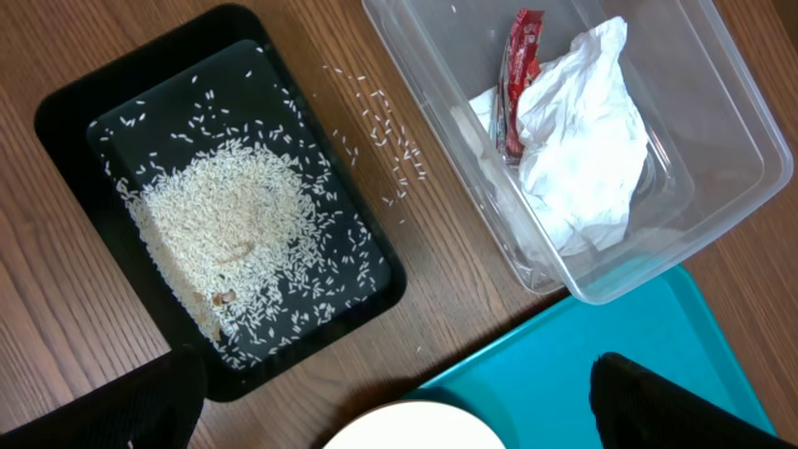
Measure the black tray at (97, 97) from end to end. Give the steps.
True span: about 28.7 cm
Opposite edges: (133, 52), (311, 353)
Span in the image = sqrt((311 - 133)^2 + (353 - 52)^2) = 350 px
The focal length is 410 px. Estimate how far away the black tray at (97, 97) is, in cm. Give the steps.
Depth = focal length * true span / span in the image = 410 * 28.7 / 350 = 33.6 cm
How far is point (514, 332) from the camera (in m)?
0.363
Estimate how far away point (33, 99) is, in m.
0.325
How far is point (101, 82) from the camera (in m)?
0.322
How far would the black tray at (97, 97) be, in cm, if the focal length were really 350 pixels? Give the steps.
Depth = focal length * true span / span in the image = 350 * 28.7 / 350 = 28.7 cm
